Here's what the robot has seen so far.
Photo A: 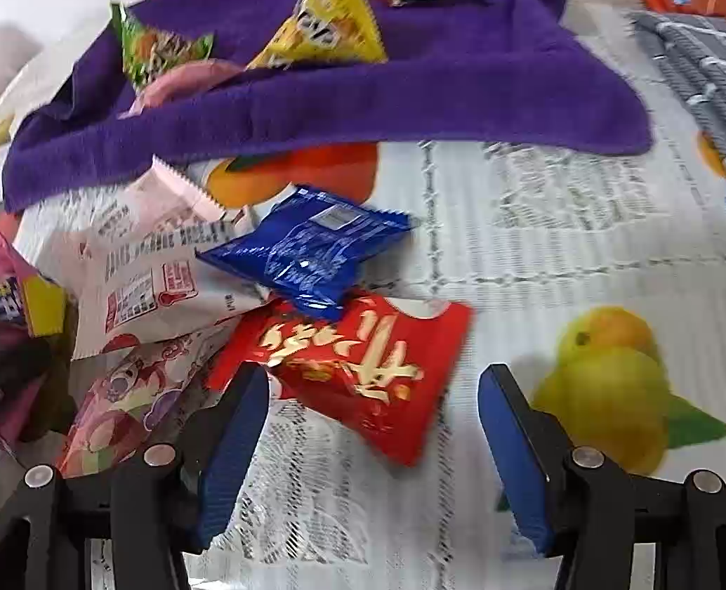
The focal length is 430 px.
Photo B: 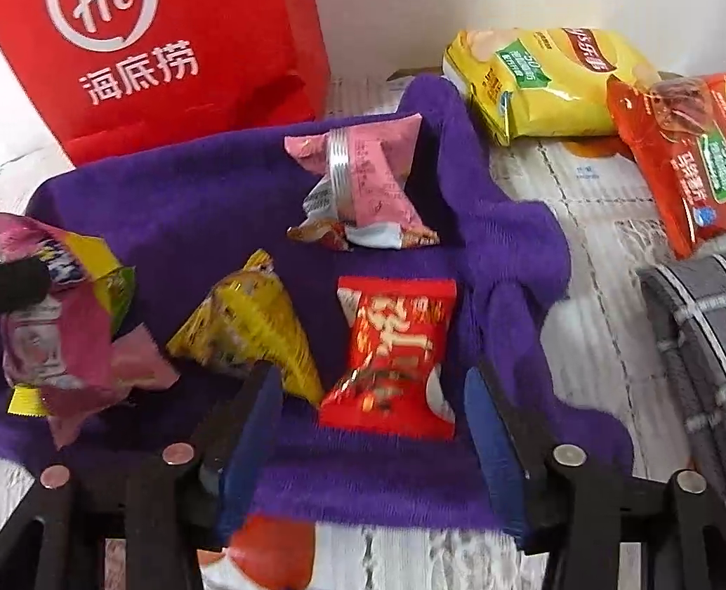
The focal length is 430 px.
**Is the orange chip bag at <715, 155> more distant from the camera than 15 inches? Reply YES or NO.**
NO.

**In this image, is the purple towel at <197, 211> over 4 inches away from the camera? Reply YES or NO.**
YES.

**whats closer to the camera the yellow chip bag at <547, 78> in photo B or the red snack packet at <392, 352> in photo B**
red snack packet

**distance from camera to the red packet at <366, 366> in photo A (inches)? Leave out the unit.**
4.9

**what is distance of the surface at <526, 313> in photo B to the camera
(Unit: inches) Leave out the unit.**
6.5

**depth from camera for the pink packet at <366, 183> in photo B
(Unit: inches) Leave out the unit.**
7.9

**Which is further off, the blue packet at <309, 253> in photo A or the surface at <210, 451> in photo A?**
blue packet at <309, 253> in photo A

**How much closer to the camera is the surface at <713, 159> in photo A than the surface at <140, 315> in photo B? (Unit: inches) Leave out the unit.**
3.1

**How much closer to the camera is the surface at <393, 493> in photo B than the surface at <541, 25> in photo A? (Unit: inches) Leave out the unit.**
1.0

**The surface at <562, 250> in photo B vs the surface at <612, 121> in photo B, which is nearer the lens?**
surface at <562, 250> in photo B

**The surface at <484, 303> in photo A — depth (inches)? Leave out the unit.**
5.8

